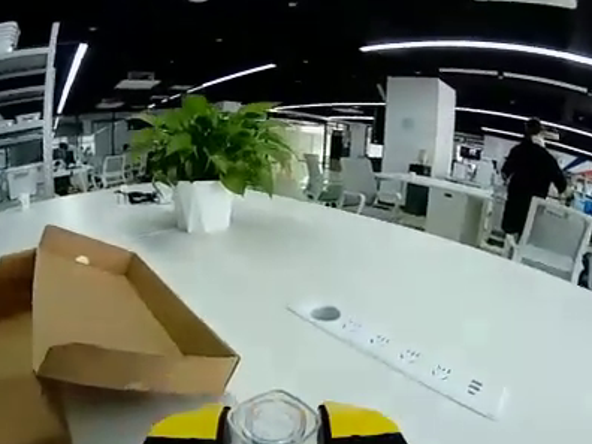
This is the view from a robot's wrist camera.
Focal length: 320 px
Query: What distance separates pixel x=396, y=126 from the camera?
A) 11.25 m
B) 1.20 m
C) 5.33 m
D) 2.53 m
Result: C
Query: What's farther from the viewpoint: pixel x=353, y=292 or pixel x=91, y=186?
A) pixel x=353, y=292
B) pixel x=91, y=186
Result: B
Query: When you look at this photo, can you tell me which of the two, pixel x=476, y=114 or pixel x=440, y=268, is positioned farther away from the camera that took it?
A) pixel x=476, y=114
B) pixel x=440, y=268
Result: A
Query: Depth estimate for pixel x=453, y=84, please.
A) 7.78 m
B) 5.04 m
Result: B
Query: Give me the range from the camera to pixel x=251, y=121.
A) 1.49 m
B) 0.71 m
Result: B
